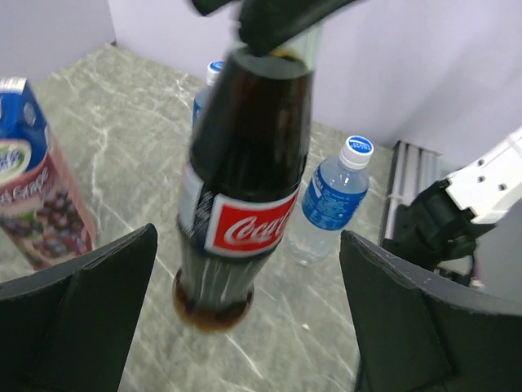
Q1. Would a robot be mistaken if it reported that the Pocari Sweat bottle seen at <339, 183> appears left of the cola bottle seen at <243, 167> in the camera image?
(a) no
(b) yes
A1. (b)

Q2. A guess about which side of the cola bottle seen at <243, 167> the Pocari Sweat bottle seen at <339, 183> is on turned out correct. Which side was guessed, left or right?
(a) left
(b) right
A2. (b)

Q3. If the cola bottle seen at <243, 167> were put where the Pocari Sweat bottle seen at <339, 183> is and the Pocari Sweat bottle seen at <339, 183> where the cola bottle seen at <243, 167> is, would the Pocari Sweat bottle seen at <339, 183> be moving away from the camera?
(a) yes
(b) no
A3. (b)

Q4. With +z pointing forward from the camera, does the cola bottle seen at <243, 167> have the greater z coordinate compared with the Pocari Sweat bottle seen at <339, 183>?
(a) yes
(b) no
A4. (b)

